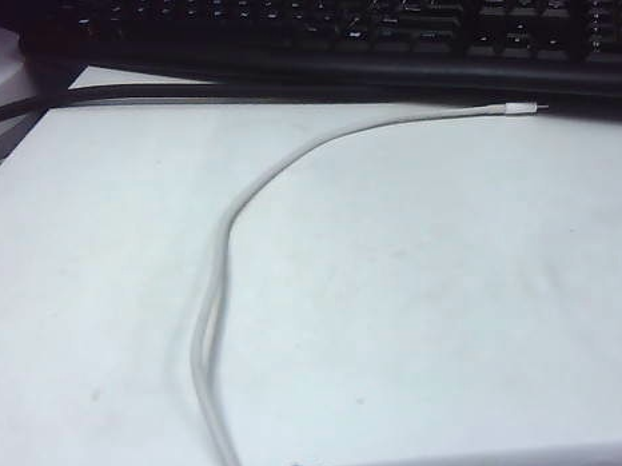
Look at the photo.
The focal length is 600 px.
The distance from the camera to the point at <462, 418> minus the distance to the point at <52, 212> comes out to -100 millimeters.
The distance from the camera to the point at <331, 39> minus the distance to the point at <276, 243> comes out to 112 millimeters.
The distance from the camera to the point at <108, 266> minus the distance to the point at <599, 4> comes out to -115 millimeters.
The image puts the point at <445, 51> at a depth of 342 millimeters.
